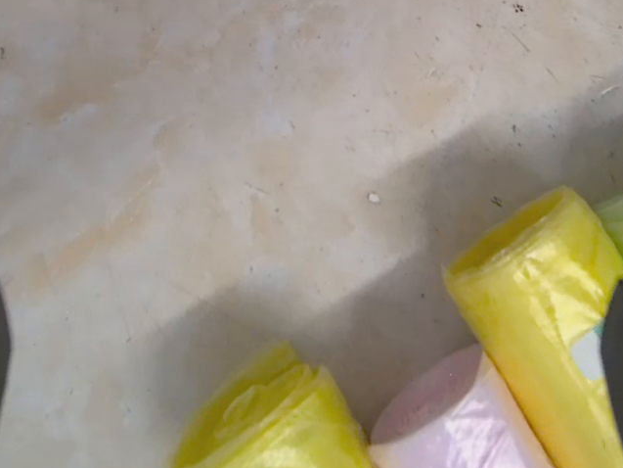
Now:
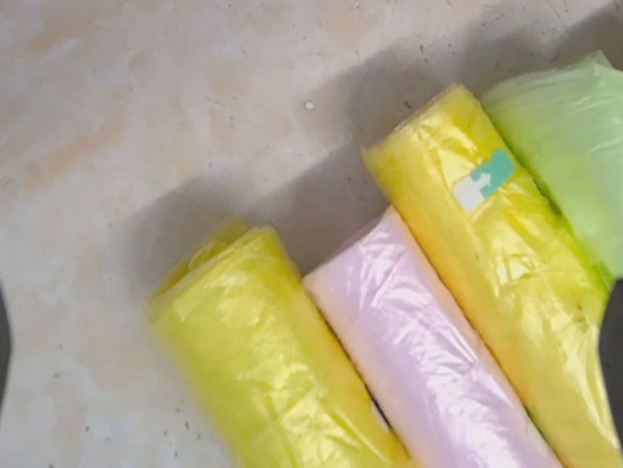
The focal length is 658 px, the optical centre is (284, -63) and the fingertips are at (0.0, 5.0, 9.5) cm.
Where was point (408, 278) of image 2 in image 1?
out of view
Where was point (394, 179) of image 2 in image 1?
[489, 320]
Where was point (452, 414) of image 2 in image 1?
out of view
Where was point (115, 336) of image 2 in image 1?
out of view
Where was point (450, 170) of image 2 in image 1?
[567, 322]
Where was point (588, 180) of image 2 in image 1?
out of view
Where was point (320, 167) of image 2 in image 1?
[386, 279]
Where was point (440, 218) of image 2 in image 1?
[553, 385]
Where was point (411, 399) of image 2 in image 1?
out of view
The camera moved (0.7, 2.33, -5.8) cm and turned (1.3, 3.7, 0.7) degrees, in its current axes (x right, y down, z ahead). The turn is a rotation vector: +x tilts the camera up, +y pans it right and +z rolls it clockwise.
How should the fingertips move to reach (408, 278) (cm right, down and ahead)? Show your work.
Same point in image 1: out of view, so can't triangulate
Estimated depth ≈ 24.0 cm
Right of the camera ≈ 4.5 cm
Down from the camera ≈ 11.6 cm
From the fingertips = (right, down, depth) - fingertips = (4.5, 11.6, 24.0) - (0.0, 5.0, 9.5) = (4.5, 6.6, 14.5) cm
Would the fingertips close on that exact spot? no
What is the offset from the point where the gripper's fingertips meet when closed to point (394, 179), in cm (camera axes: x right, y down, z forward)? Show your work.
Same point in image 1: (489, 320)
Lens distortion: small
Without the rotation = (489, 320) rotated by (-1.3, -3.7, -0.7) degrees = (450, 331)
Disparity in y = 331 - 179 = 152 px
Pixels from centre = 331 - (-63) = 394 px
Depth = (focal length × move down - pixels from centre × move ahead) / disparity = (658 × 2.33 - 394 × (-5.8)) / 152 = (1533.14 - (-2285.2)) / 152 = 3818.34 / 152 = 25.1 cm
Right of the camera ≈ 4.2 cm
Down from the camera ≈ 8.6 cm
From the fingertips = (right, down, depth) - fingertips = (4.2, 8.6, 25.1) - (0.0, 5.0, 9.5) = (4.2, 3.6, 15.6) cm
Would the fingertips close on that exact spot? no
